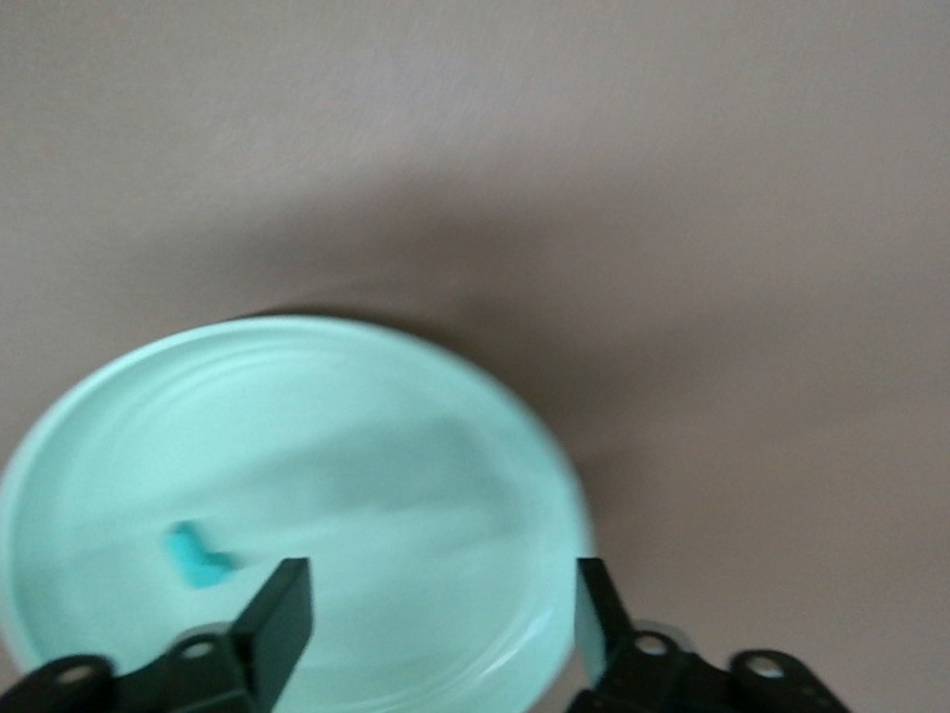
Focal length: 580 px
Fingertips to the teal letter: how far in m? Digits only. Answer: 0.108
